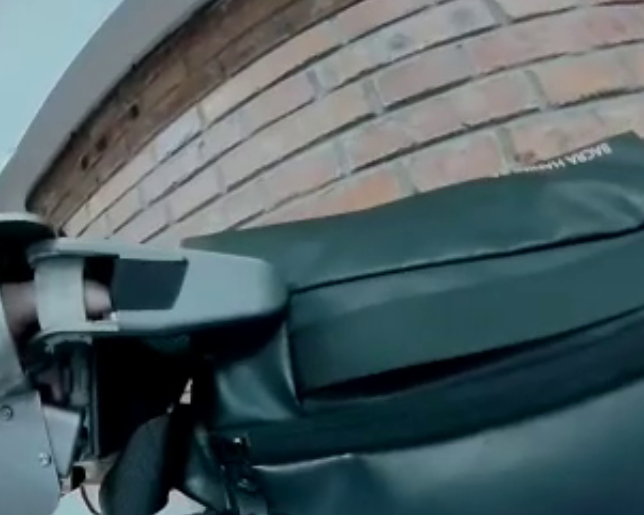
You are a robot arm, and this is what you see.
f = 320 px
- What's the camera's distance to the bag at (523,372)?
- 0.113 m from the camera.
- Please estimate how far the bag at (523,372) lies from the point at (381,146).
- Around 0.344 m, point to point.
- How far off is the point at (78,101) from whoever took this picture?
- The depth is 0.526 m.
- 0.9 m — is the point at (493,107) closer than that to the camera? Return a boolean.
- true
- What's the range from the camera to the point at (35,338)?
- Maybe 0.086 m.
